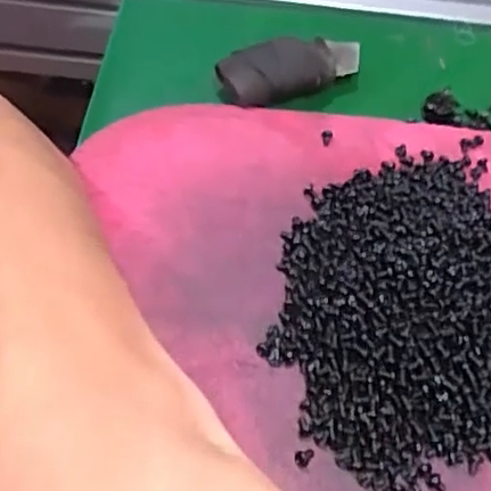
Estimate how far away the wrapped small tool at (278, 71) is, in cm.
33.9
